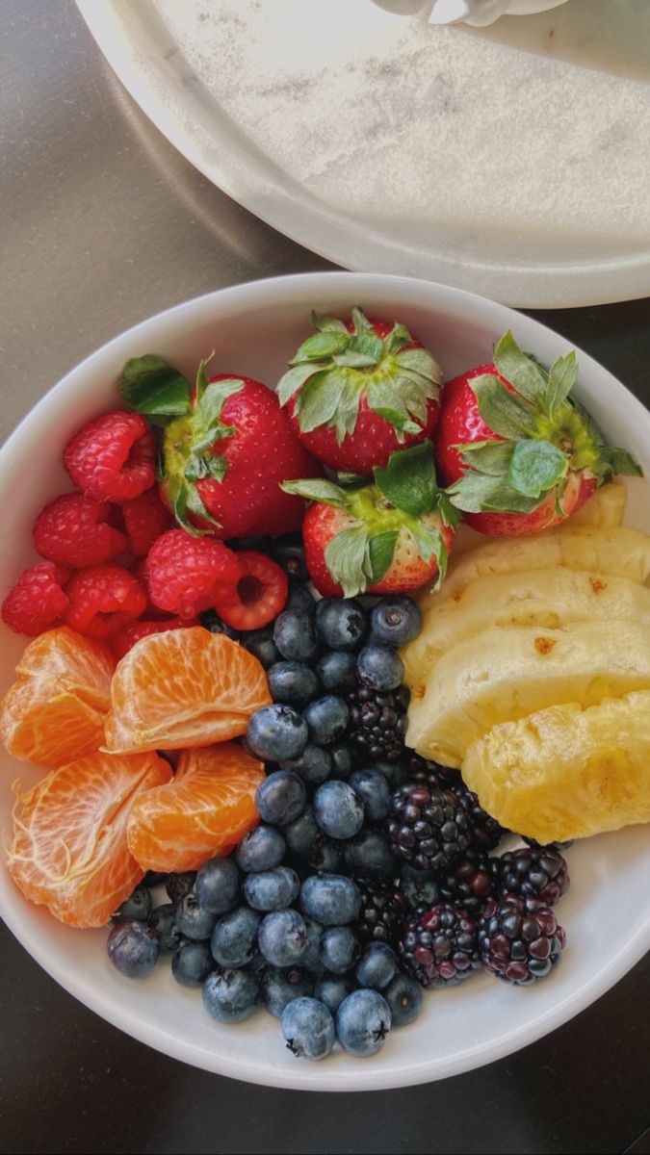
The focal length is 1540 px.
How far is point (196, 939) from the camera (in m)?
0.347
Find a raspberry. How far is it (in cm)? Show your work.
Position in the image: (191, 573)
Opposite edges: (147, 567), (239, 578)
Apparent span = √((239 − 147)² + (578 − 567)²) = 93 px
Real span ≈ 2.0 cm
Depth = focal length × real span ÷ apparent span = 1540 × 2.0 ÷ 93 = 33.1 cm
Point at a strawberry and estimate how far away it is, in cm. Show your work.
Position in the image: (522, 444)
Opposite edges: (478, 368), (563, 518)
Apparent span = √((563 − 478)² + (518 − 368)²) = 172 px
Real span ≈ 3.7 cm
Depth = focal length × real span ÷ apparent span = 1540 × 3.7 ÷ 172 = 33.1 cm
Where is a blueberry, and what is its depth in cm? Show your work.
Position in the image: (363, 1022)
Opposite edges: (357, 1057), (369, 989)
Apparent span = √((369 − 357)² + (1057 − 989)²) = 69 px
Real span ≈ 1.5 cm
Depth = focal length × real span ÷ apparent span = 1540 × 1.5 ÷ 69 = 33.5 cm
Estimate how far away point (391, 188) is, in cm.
35.8
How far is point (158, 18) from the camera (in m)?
0.355
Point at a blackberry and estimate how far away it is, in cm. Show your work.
Position in the image: (519, 940)
Opposite edges: (486, 907), (550, 970)
Apparent span = √((550 − 486)² + (970 − 907)²) = 90 px
Real span ≈ 2.0 cm
Depth = focal length × real span ÷ apparent span = 1540 × 2.0 ÷ 90 = 34.2 cm
